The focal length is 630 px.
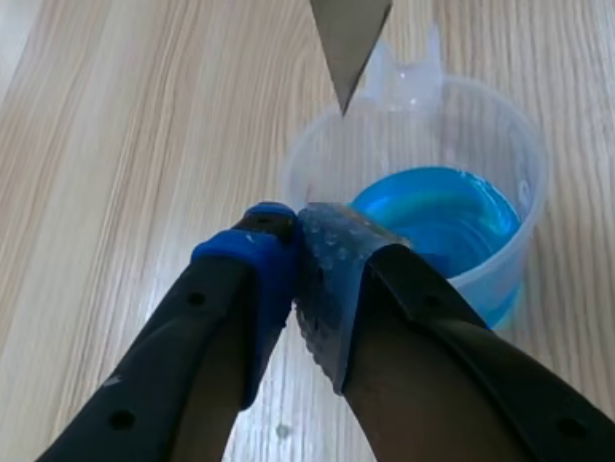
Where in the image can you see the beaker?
[440, 204]

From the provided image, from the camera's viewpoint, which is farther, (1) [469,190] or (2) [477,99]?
(1) [469,190]

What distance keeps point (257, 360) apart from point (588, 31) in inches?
12.09

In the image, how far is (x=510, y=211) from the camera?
9.75 inches

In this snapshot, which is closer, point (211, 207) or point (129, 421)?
point (129, 421)

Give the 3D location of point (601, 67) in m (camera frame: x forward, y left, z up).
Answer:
(0.330, -0.145, 0.081)

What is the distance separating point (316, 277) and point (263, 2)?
1.170 ft

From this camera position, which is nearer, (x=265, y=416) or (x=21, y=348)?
(x=265, y=416)

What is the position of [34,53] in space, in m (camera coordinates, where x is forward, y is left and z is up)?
(0.487, 0.221, 0.145)

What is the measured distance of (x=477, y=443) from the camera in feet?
0.248

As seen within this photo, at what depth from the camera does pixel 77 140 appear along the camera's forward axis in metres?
0.417

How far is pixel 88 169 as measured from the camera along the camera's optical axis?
1.311 feet

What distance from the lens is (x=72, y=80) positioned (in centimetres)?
45.3

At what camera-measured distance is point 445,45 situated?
0.365 metres

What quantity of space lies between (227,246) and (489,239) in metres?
0.171

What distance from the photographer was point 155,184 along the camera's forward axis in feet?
1.233

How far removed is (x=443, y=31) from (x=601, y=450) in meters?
0.338

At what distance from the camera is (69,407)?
314mm
